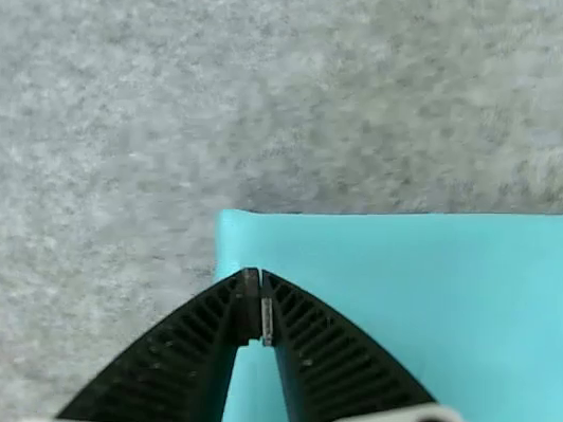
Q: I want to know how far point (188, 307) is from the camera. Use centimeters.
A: 11.1 cm
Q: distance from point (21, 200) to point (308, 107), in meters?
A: 0.104 m
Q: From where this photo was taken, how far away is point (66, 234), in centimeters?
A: 16.3 cm
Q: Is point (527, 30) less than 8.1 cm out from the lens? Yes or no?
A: no
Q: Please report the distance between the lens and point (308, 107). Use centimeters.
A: 17.8 cm
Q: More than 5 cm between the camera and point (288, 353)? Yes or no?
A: yes
